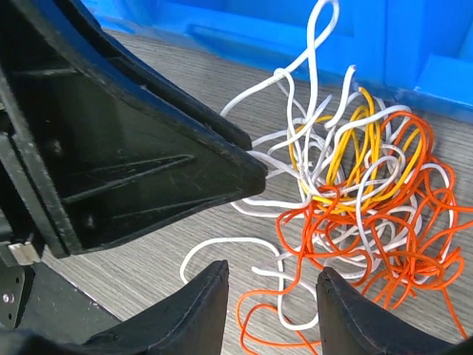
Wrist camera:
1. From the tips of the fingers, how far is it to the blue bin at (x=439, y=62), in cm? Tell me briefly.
The blue bin at (x=439, y=62) lies roughly 10.3 centimetres from the fingertips.
